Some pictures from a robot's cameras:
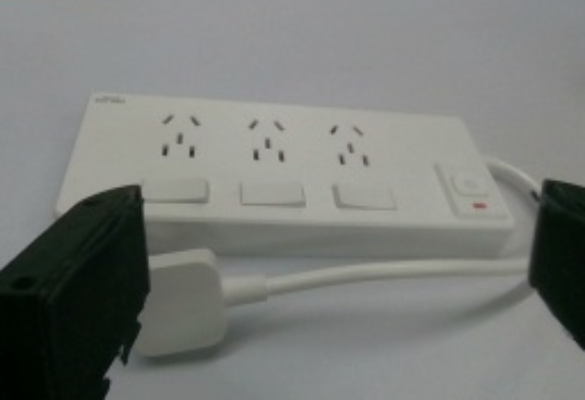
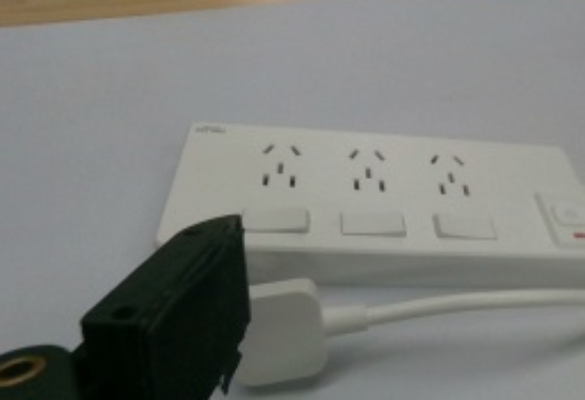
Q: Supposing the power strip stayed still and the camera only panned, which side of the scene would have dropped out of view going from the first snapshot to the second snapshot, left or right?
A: right
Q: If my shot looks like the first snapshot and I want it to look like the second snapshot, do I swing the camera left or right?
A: left
